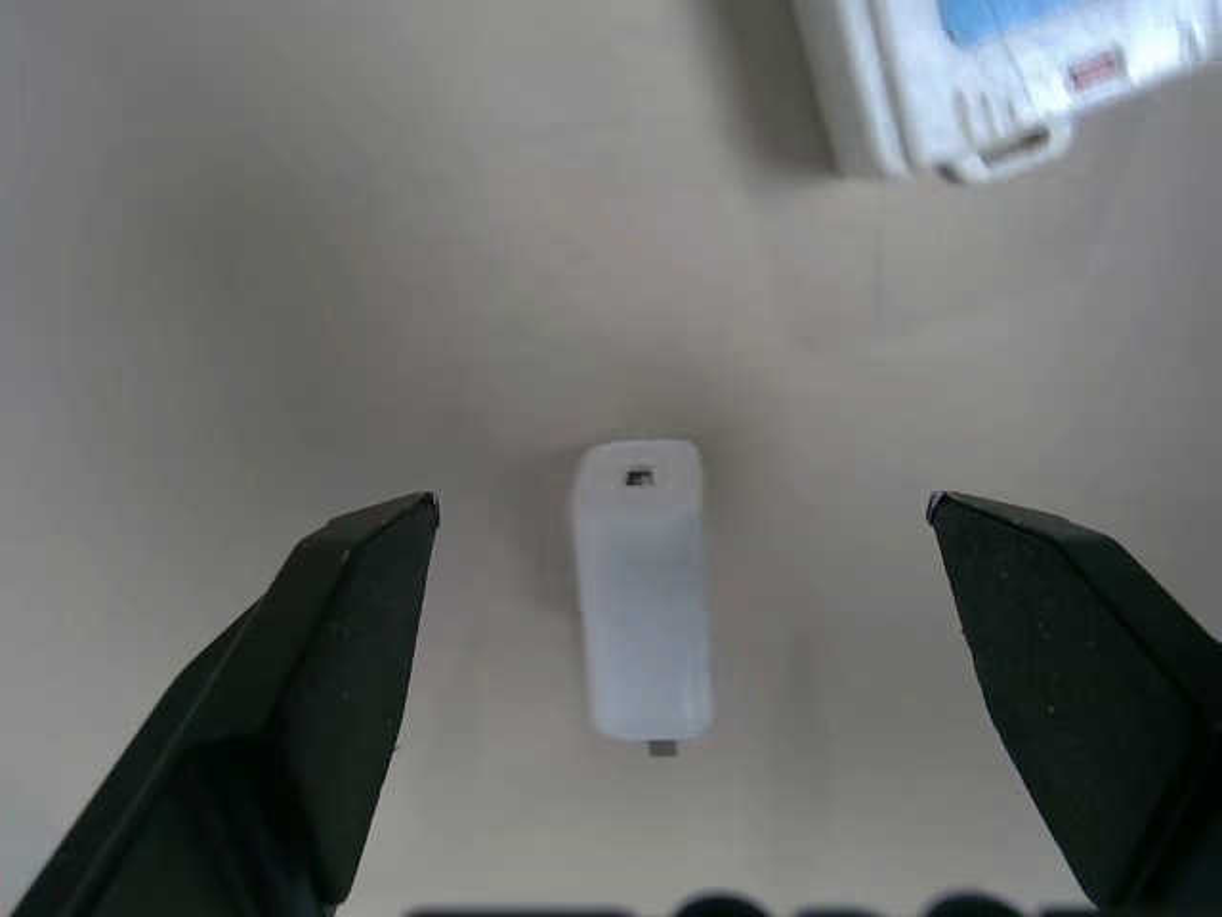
### Determine whether the white charger at column 644, row 595 is narrower than 1 centimetre. Write 1 for yes and 0 for no.
0

### What's the overall length of the white charger at column 644, row 595? A rough figure will do. Don't use digits.
Six centimetres.

